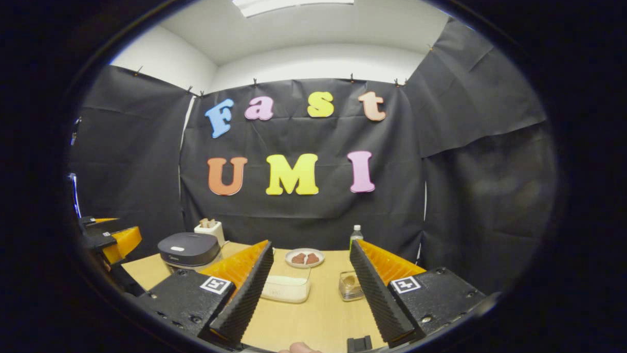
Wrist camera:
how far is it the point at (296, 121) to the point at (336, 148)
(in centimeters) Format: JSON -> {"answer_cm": 36.7}
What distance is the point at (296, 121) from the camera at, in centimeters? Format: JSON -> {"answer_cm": 113.9}
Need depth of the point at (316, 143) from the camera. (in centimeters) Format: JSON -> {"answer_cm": 114.0}
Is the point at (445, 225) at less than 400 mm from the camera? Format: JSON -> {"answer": false}
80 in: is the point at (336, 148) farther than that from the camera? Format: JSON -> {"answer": false}
